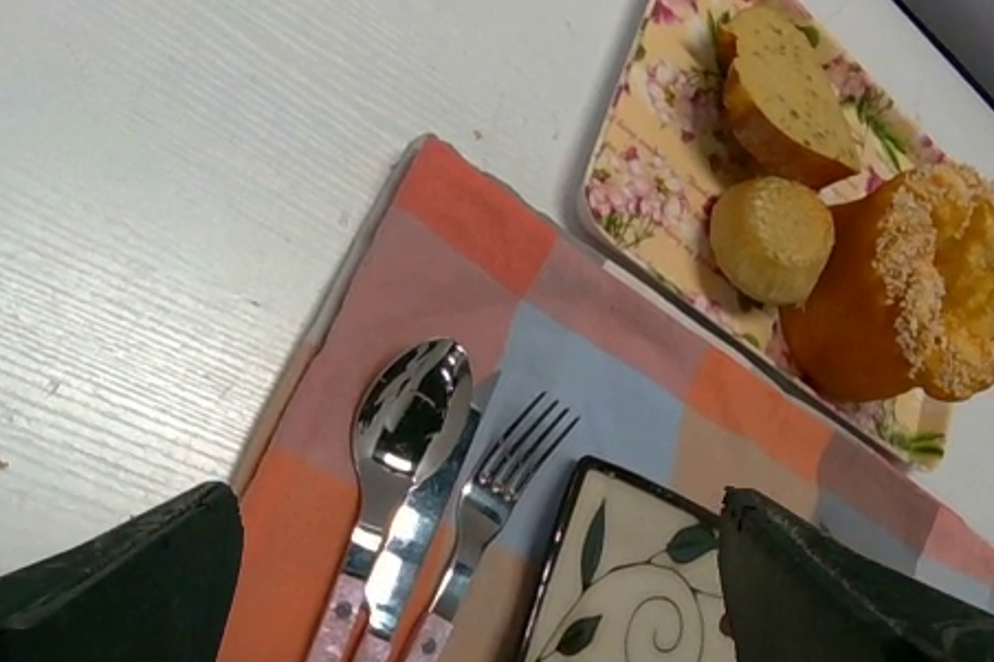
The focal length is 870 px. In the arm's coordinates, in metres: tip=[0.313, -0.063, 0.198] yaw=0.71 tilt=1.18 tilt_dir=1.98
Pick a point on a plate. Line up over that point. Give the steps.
Plate: pixel (663, 163)
Going straight down, the gripper lands at: (191, 542)
Offset right in the image: about 0.216 m
Offset up in the image: about 0.196 m
Image right, in the arm's axes = (cos(yaw), sin(yaw)) = (cos(0.71), sin(0.71)) = (0.758, 0.652)
Image up, in the arm's axes = (-sin(yaw), cos(yaw)) = (-0.652, 0.758)
Move = offset right * image right + offset up * image up = 0.216 * (0.758, 0.652) + 0.196 * (-0.652, 0.758) = (0.036, 0.289) m
Goal = tip + move = (0.313, -0.063) + (0.036, 0.289) = (0.349, 0.226) m
Length of the move = sqrt(0.036^2 + 0.289^2) = 0.291 m
Lined up already (within 0.02 m)? 0.291 >= 0.02, so no
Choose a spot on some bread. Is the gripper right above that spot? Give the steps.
Bread: pixel (770, 225)
Going straight down, the gripper lands at: (191, 542)
Offset right in the image: about 0.249 m
Offset up in the image: about 0.158 m
Image right, in the arm's axes = (cos(yaw), sin(yaw)) = (cos(0.71), sin(0.71)) = (0.758, 0.652)
Image up, in the arm's axes = (-sin(yaw), cos(yaw)) = (-0.652, 0.758)
Move = offset right * image right + offset up * image up = 0.249 * (0.758, 0.652) + 0.158 * (-0.652, 0.758) = (0.086, 0.282) m
Goal = tip + move = (0.313, -0.063) + (0.086, 0.282) = (0.399, 0.219) m
Length of the move = sqrt(0.086^2 + 0.282^2) = 0.295 m
Lined up (within 0.02 m)? 0.295 >= 0.02, so no
